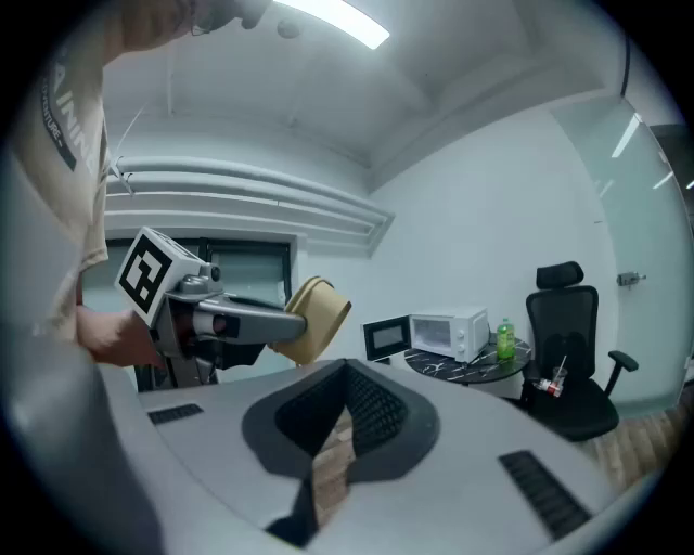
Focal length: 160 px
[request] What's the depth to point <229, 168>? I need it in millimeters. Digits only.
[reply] 870
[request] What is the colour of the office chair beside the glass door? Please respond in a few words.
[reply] It is black.
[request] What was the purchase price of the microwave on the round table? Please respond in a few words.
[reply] The photo cannot show that.
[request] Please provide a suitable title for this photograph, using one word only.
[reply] Robotics
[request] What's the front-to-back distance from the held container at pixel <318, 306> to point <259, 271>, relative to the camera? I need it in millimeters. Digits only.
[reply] 1502
